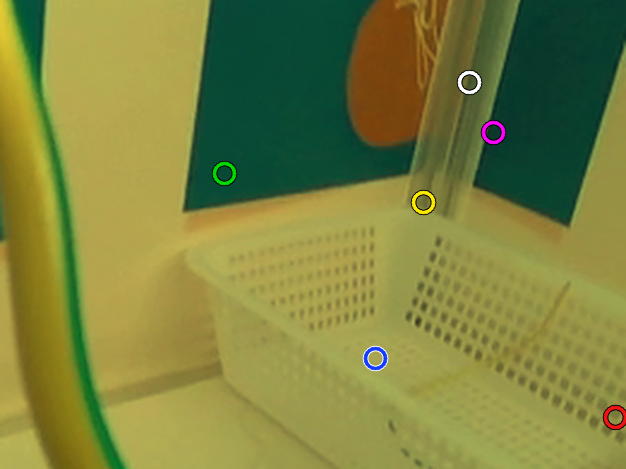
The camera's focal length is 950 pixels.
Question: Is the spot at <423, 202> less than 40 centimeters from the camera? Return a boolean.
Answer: false

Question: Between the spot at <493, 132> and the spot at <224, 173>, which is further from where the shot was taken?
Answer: the spot at <493, 132>

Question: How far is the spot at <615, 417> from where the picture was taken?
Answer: 72.2 centimeters

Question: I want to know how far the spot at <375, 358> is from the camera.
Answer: 78.3 centimeters

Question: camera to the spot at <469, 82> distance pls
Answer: 81.8 centimeters

